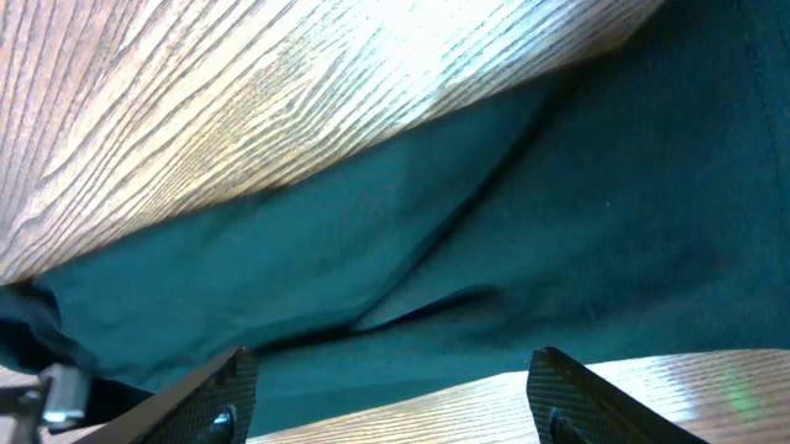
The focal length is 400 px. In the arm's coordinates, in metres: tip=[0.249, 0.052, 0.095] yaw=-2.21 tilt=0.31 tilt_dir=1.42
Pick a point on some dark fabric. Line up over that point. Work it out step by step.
Dark fabric: at (563, 221)
Going straight down, the gripper lands at: (455, 182)
Offset right in the picture ≈ 0.045 m
Offset up in the picture ≈ -0.009 m
Picture right, in the arm's axes = (cos(yaw), sin(yaw)) = (cos(-2.21), sin(-2.21)) = (-0.597, -0.803)
Picture up, in the arm's axes = (-sin(yaw), cos(yaw)) = (0.803, -0.597)
Move = offset right × picture right + offset up × picture up = 0.045 × (-0.597, -0.803) + (-0.009) × (0.803, -0.597) = (-0.034, -0.031) m
Target = tip + move = (0.249, 0.052) + (-0.034, -0.031) = (0.215, 0.021) m
Length of the move = √((-0.034)² + (-0.031)²) = 0.046 m
Already lined up (within 0.02 m)? 0.046 ≥ 0.02, so no
